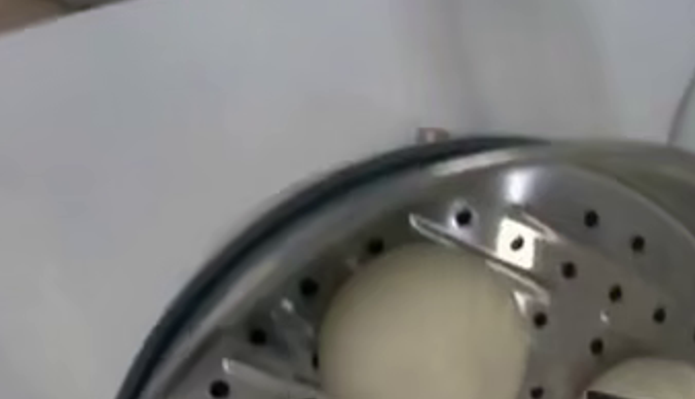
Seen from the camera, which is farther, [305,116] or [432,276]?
[305,116]

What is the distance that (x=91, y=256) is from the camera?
374 mm

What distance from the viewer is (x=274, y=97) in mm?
385

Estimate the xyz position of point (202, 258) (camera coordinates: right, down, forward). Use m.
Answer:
(-0.079, 0.033, 0.383)

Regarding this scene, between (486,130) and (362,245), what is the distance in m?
0.19

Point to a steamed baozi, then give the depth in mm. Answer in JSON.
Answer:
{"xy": [420, 354], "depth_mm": 238}

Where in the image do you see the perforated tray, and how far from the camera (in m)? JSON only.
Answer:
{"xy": [650, 284], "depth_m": 0.266}

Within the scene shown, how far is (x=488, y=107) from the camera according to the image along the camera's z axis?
1.337 ft

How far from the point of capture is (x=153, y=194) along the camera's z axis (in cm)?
37.7

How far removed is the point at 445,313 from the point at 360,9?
8.38 inches

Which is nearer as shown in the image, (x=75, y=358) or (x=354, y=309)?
(x=354, y=309)

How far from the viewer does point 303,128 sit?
38.9cm

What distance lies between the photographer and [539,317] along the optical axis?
0.884 feet

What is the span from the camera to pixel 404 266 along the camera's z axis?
0.25m

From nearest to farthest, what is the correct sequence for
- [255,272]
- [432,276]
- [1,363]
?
[255,272] < [432,276] < [1,363]

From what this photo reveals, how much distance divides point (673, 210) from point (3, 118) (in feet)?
1.06

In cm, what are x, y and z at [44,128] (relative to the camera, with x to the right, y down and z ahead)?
(-15.3, -3.5, 36.6)

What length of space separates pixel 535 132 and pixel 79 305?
11.00 inches

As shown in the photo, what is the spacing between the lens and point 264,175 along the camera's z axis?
1.267ft
